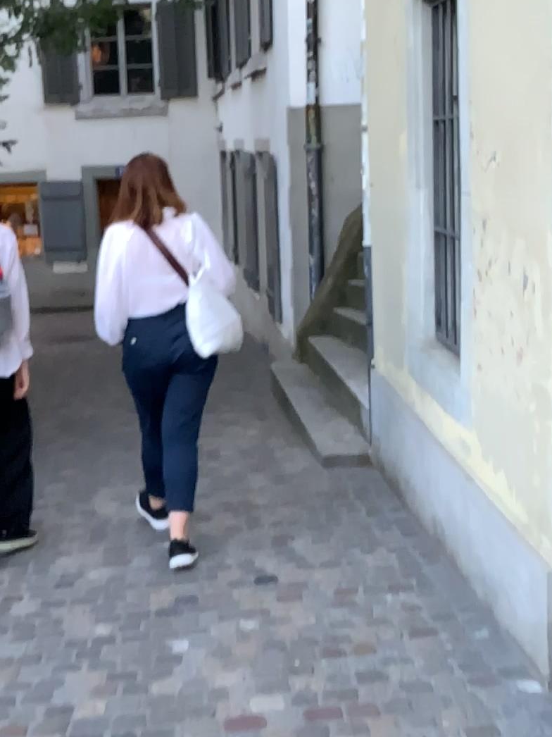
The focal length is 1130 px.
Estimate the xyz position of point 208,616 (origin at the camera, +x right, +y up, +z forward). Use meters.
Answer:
(-0.24, -0.88, 4.04)

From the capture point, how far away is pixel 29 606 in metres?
4.27

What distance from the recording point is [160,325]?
4533mm

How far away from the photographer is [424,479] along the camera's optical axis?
4.87 m

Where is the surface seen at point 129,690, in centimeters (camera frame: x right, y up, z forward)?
(-45, -98, 348)

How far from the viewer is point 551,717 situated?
311cm

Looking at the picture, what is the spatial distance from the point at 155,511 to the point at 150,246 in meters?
1.16

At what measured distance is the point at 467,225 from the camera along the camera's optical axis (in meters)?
3.95

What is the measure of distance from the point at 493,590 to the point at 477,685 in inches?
21.4

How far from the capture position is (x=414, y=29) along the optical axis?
4.70 m

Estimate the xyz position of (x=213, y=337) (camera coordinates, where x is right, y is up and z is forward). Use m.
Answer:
(-0.25, 0.13, 4.53)

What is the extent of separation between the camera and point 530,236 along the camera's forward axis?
3.23 meters

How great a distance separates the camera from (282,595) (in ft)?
13.8

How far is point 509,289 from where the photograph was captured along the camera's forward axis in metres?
3.51
